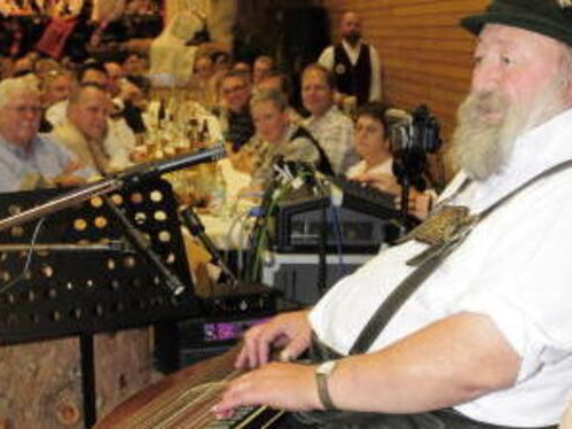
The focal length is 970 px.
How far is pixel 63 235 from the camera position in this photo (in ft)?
8.78

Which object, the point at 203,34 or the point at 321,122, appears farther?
the point at 203,34

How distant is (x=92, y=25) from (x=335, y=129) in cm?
479

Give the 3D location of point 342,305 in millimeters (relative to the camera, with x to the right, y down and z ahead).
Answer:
(120, 195, 2064)

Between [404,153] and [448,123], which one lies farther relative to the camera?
[448,123]

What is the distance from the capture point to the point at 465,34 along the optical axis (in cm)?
766

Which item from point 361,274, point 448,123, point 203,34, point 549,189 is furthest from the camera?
point 203,34

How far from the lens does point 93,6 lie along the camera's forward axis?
813 cm

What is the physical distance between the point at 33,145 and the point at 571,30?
11.9 ft

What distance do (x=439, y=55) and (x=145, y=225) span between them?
20.6 ft

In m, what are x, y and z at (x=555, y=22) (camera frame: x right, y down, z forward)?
(0.49, -0.35, 1.75)

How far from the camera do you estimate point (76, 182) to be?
4471mm

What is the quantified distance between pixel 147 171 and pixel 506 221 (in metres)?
0.74

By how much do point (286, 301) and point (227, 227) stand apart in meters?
0.85

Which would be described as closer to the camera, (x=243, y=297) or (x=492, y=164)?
(x=492, y=164)

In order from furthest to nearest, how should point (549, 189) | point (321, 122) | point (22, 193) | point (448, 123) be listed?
point (448, 123), point (321, 122), point (22, 193), point (549, 189)

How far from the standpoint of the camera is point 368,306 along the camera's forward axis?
77.6 inches

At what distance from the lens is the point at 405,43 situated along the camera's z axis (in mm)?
10093

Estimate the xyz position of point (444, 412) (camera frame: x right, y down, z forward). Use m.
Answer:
(0.30, 0.37, 1.80)

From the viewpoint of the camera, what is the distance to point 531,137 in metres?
1.79

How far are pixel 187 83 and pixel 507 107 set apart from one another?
6814 mm

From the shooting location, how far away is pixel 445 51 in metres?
8.39

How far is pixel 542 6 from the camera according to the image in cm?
178
